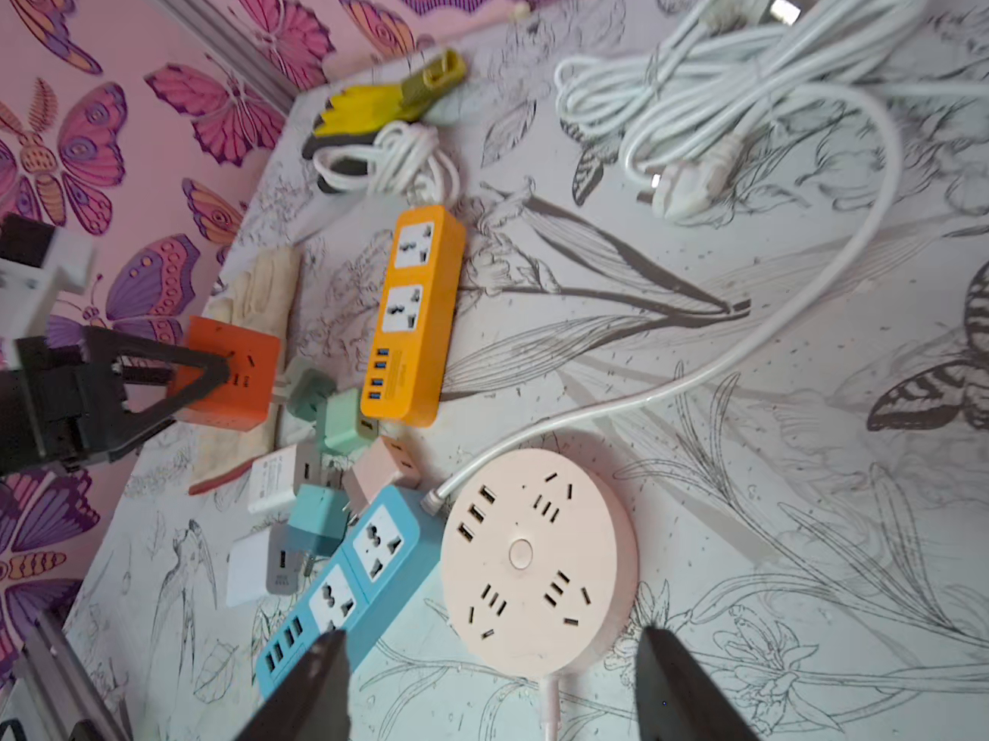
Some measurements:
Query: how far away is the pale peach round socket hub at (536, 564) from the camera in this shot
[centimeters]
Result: ~26.7 cm
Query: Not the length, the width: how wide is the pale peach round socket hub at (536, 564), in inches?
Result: ~4.4 in
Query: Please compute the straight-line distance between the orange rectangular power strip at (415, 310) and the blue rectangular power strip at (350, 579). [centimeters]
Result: ~17.8 cm
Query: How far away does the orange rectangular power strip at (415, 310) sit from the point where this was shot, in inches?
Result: ~14.9 in
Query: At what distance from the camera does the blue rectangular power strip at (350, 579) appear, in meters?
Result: ~0.333 m
